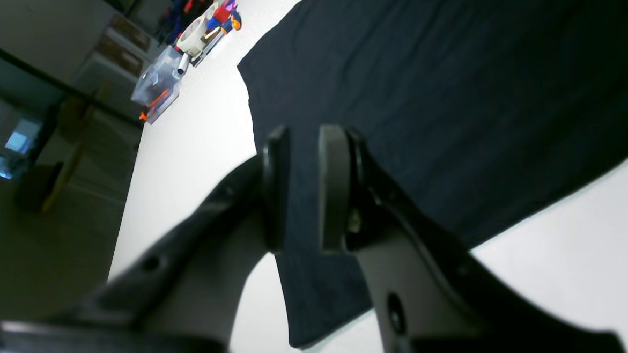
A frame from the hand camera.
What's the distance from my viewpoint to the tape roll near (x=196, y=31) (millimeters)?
About 798 millimeters

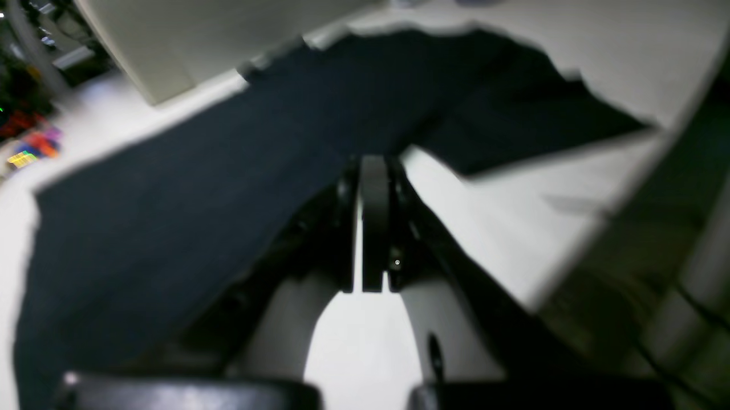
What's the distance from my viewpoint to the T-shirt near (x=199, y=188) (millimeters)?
About 405 millimeters

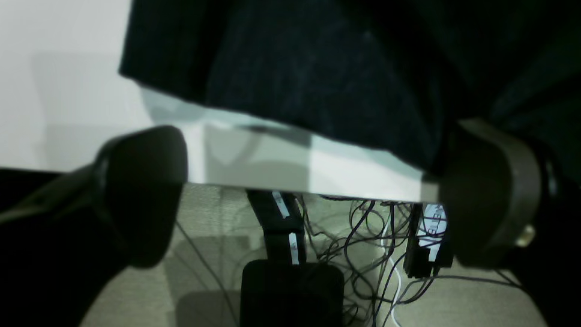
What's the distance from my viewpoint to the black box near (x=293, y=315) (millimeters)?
About 700 millimeters

